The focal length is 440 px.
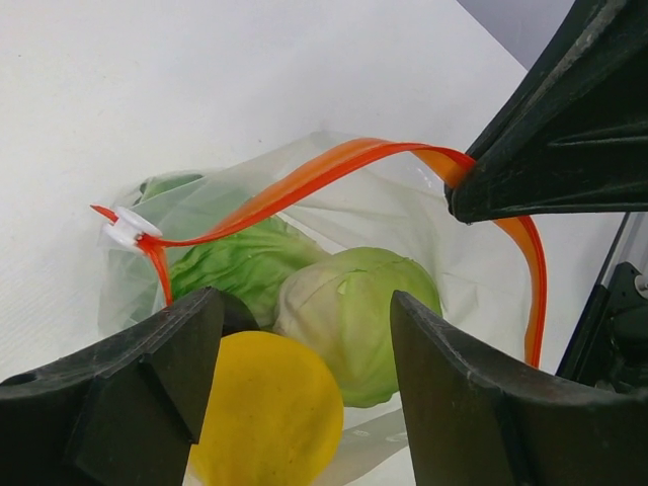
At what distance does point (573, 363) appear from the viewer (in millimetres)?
467

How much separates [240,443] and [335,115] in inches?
14.17

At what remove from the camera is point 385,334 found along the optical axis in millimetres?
224

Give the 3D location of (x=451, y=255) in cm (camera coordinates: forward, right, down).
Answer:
(46.1, 13.3, 1.3)

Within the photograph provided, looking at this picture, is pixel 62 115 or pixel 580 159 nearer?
pixel 580 159

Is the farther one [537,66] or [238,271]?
[238,271]

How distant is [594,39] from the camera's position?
13.0 centimetres

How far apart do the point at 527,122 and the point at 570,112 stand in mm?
12

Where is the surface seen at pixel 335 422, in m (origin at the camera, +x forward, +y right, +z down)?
(0.198, 0.005, 0.082)

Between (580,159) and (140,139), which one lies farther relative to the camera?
(140,139)

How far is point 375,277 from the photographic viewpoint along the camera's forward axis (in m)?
0.233

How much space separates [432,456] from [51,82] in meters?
0.415

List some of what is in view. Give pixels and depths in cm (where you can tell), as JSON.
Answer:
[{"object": "yellow round fruit", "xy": [267, 405], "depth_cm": 19.1}, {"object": "white slider", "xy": [126, 225]}, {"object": "pale green cabbage", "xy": [358, 314], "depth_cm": 22.3}]

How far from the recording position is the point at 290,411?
193 mm

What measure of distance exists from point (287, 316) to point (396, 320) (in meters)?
0.113

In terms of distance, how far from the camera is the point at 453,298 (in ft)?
1.450

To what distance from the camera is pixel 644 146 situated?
0.137 m

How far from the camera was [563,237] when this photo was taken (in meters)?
0.531
